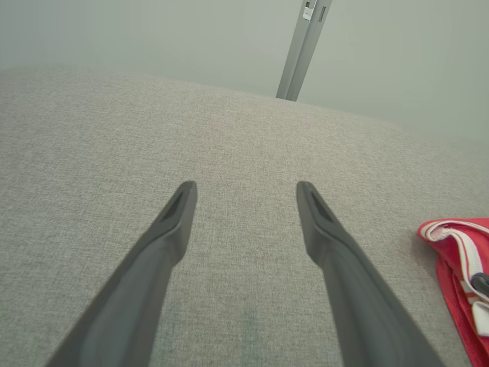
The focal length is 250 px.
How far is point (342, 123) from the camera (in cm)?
38.8
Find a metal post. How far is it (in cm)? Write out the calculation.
Position in the image: (302, 46)
Endpoints: (290, 44), (314, 52)
Span in the image = sqrt((314 - 290)**2 + (52 - 44)**2) = 25 px
True span ~ 7.3 cm
Depth = focal length * true span / span in the image = 250 * 7.3 / 25 = 73.0 cm
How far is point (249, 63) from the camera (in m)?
0.690
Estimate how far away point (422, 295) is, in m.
0.182
